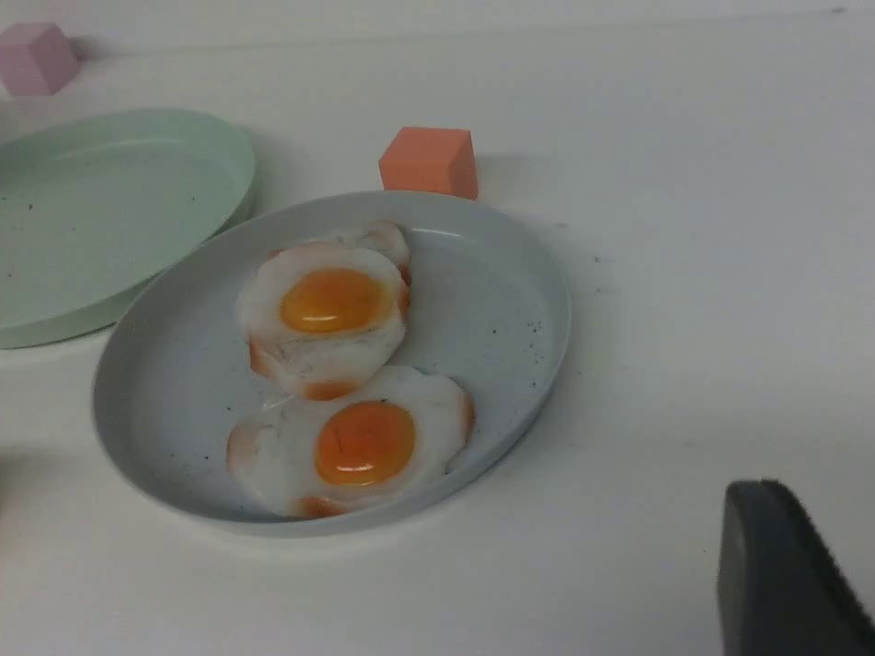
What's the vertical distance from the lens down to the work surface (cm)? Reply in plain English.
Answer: The camera is 23.5 cm above the work surface.
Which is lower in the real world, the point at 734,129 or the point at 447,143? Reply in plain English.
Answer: Of the point at 734,129 and the point at 447,143, the point at 734,129 is lower.
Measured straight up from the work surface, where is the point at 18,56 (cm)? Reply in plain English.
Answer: Measured up from the work surface, the point at 18,56 is at 2.7 cm.
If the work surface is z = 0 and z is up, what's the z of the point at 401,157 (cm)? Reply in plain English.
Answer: Relative to the work surface, the height of the point at 401,157 is 3.6 cm.
